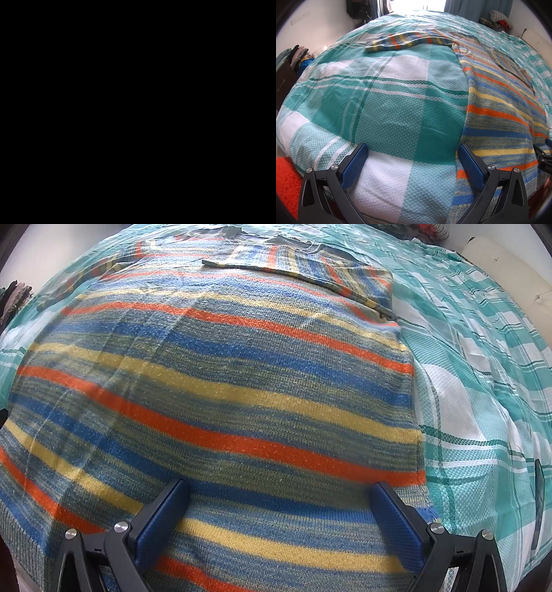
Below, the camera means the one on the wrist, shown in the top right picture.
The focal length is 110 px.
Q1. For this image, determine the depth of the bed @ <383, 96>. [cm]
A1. I'd estimate 12.0 centimetres.

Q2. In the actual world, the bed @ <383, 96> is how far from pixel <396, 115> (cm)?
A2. 3.1 centimetres

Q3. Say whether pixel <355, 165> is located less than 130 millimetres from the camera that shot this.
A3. yes

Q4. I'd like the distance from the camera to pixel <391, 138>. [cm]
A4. Its depth is about 9.7 centimetres.

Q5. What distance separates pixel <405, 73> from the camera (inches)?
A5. The depth is 5.7 inches.

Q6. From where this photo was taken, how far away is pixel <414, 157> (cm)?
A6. 9.1 centimetres.

